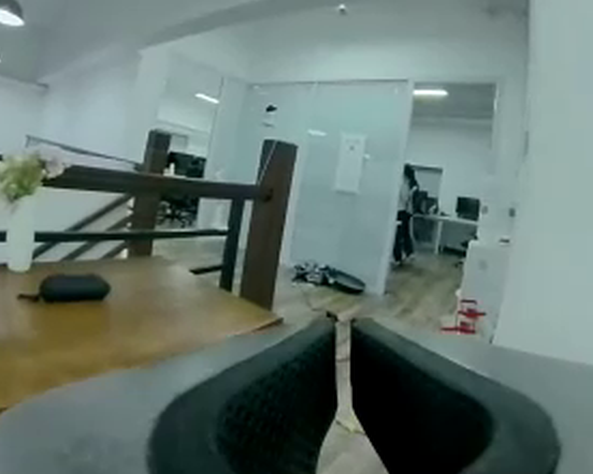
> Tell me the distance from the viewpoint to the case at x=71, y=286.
0.69 metres
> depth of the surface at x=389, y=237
3.29 metres
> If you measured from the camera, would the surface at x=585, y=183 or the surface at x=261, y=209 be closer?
The surface at x=585, y=183
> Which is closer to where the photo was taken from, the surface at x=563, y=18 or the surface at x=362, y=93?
The surface at x=563, y=18
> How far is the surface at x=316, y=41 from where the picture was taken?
3.48 metres
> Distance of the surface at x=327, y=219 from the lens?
3.68 metres
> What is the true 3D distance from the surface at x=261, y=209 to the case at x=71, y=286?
1.14 metres
